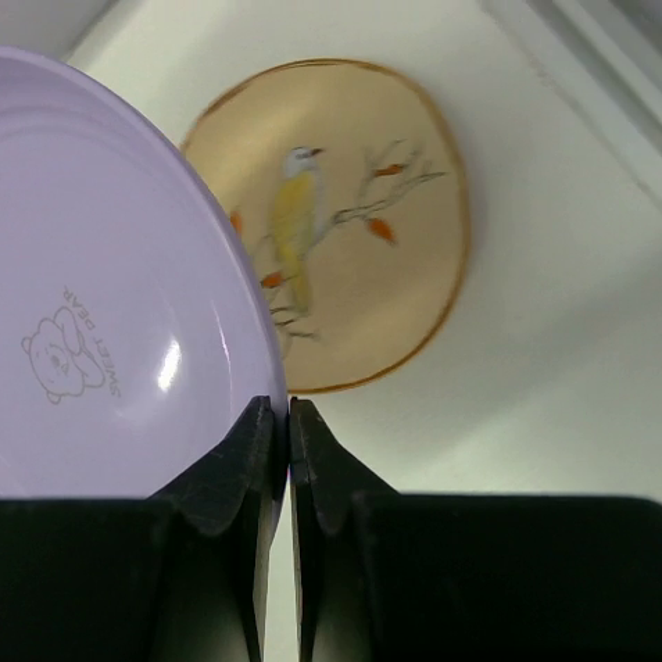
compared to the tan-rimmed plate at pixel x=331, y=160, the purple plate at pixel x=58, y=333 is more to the left in this shot.
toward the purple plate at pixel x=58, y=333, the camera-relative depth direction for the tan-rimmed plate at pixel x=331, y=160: closer
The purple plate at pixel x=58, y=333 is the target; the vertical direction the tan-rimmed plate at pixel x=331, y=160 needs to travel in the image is down.
